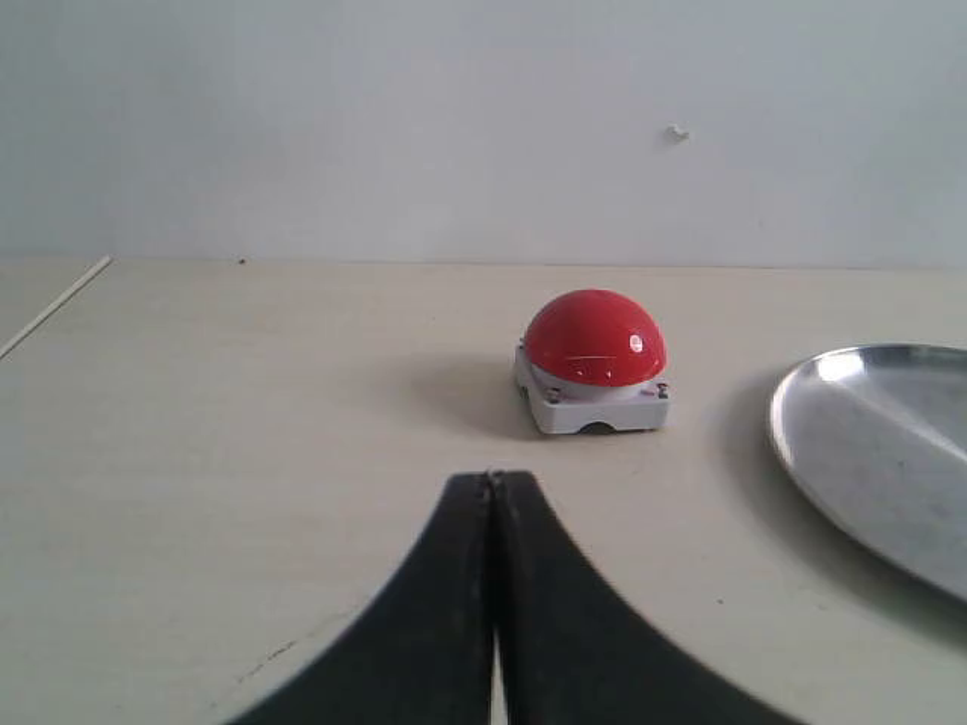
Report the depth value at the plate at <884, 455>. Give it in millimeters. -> About 453 millimeters.
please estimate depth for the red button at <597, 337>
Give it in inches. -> About 17.9 inches.
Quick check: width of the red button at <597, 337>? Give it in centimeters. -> My estimate is 10.0 centimeters.
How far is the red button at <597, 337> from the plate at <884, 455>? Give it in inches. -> It comes to 7.3 inches.
